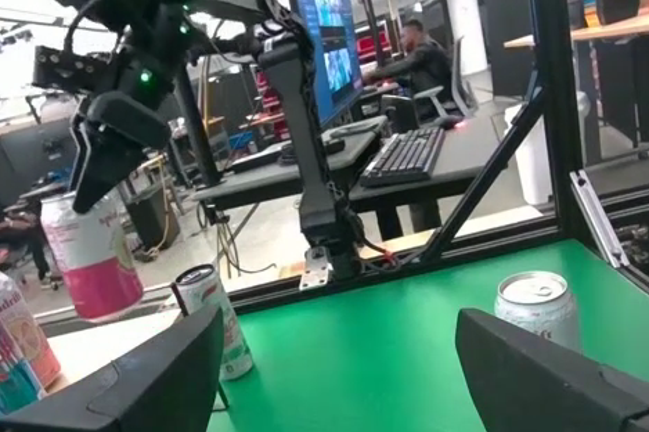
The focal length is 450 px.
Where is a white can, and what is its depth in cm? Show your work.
Pixel: (85, 236)
Endpoints: (71, 192), (113, 317)
Apparent span = √((113 − 71)² + (317 − 192)²) = 132 px
True span ≈ 12.7 cm
Depth = focal length × true span / apparent span = 450 × 12.7 / 132 = 43.3 cm
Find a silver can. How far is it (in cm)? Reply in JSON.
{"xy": [534, 299], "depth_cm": 36.9}
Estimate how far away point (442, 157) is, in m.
1.11
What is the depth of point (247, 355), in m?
0.62
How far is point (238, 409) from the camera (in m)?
0.55
